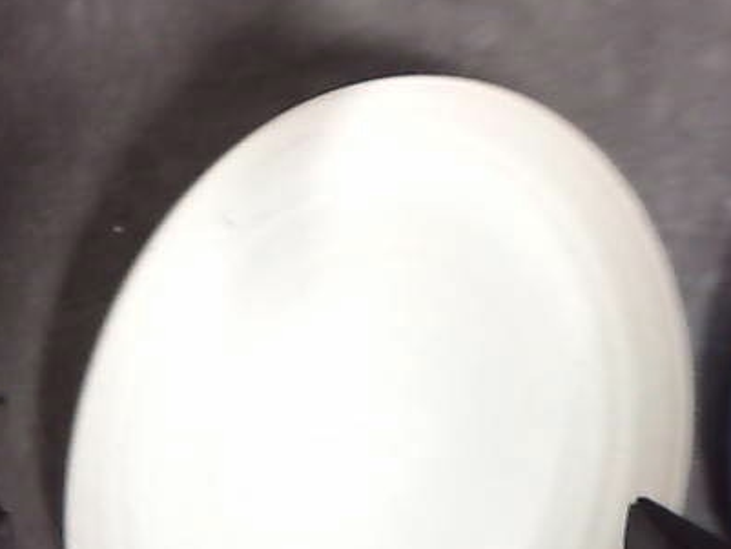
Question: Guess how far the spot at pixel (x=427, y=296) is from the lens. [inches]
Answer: 10.0 inches.

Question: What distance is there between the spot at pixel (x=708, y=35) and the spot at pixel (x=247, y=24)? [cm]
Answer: ~19.4 centimetres

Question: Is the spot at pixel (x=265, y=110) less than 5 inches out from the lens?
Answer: Nope

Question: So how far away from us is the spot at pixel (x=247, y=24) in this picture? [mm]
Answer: About 221 millimetres from the camera.

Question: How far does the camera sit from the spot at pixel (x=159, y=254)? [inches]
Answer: It's about 7.2 inches away.

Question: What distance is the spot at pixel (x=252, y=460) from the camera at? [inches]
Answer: I'd estimate 8.7 inches.

